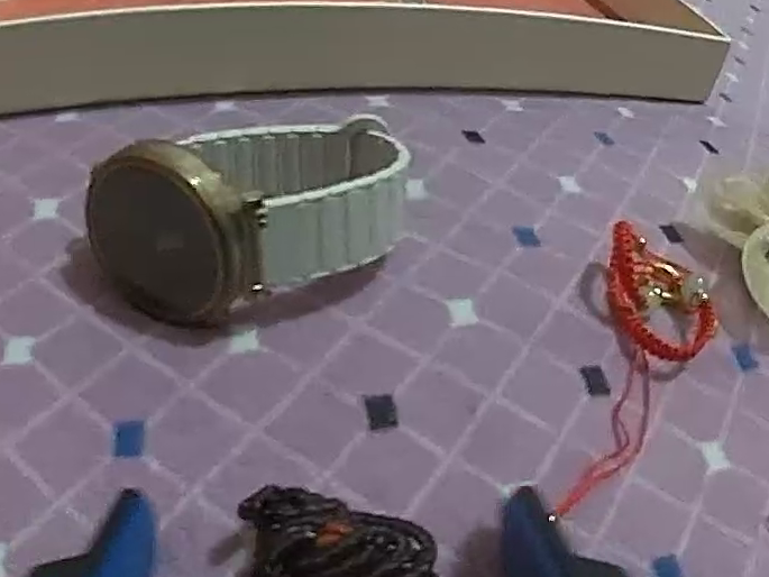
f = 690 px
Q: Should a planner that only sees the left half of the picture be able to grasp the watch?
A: yes
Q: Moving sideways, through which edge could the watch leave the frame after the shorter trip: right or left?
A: left
